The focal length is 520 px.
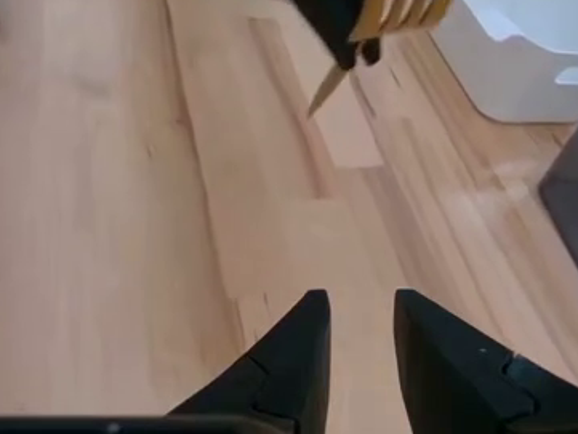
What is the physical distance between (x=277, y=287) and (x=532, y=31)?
427 mm

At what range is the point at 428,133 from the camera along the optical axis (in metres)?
0.418

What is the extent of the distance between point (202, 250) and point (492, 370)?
0.249 meters

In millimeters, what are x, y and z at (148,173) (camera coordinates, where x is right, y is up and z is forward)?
(-87, 27, 332)

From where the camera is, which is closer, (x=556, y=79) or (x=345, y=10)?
(x=345, y=10)

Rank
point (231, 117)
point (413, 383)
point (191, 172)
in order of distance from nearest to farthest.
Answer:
point (413, 383), point (191, 172), point (231, 117)

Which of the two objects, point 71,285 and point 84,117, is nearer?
point 71,285

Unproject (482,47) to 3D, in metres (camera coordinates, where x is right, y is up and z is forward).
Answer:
(0.164, 0.144, 0.432)

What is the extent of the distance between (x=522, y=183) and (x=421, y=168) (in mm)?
90

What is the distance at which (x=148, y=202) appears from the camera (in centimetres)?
31.8

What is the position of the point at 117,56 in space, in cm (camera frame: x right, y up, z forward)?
(-12.5, 11.7, 39.0)

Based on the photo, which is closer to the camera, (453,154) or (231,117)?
(231,117)

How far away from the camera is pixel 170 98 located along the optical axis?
1.232 ft

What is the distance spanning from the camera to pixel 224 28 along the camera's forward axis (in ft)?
1.443

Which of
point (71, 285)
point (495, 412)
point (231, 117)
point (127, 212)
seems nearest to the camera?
point (495, 412)

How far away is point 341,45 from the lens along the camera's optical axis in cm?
19.4

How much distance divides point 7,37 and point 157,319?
9.56 inches

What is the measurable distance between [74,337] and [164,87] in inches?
7.64

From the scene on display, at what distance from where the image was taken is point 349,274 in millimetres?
320

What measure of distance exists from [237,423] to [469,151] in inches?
16.40

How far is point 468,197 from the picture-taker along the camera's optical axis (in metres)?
0.384

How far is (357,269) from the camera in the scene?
1.058 ft

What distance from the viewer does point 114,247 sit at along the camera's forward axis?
29.5 cm
